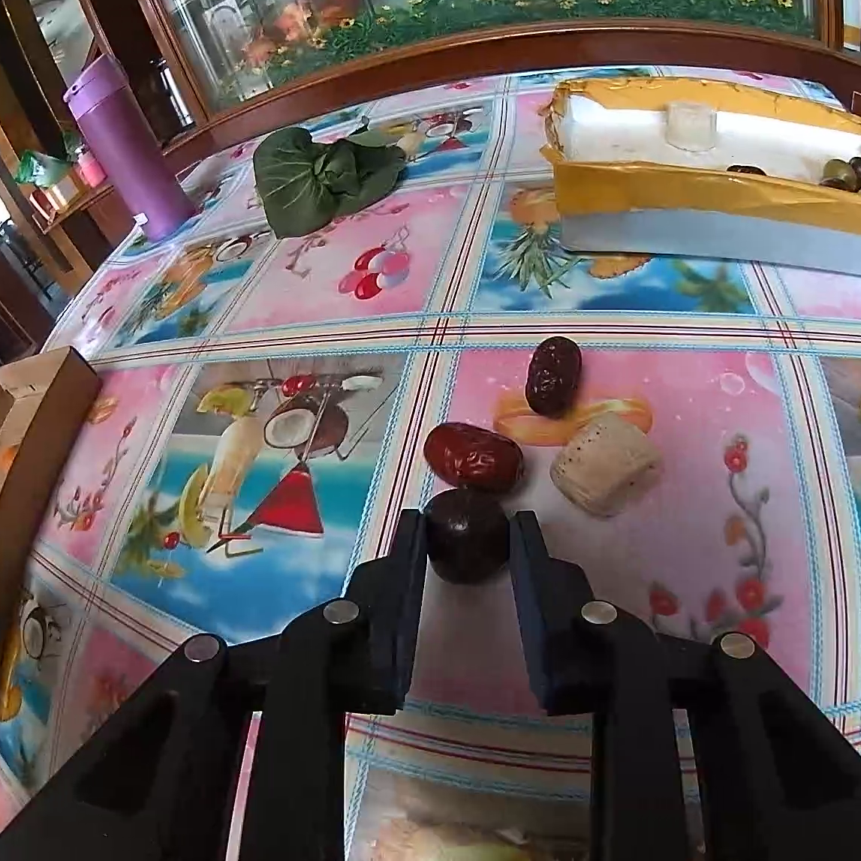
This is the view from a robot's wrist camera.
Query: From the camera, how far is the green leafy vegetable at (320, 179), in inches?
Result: 11.1 in
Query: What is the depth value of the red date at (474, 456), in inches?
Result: 5.2 in
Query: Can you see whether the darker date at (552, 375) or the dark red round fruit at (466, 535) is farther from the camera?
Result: The darker date
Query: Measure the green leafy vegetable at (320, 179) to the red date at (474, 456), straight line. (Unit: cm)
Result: 24.8 cm
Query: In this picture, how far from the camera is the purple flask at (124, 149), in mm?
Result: 313 mm
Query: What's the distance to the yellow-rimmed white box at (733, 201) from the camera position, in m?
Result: 0.152 m
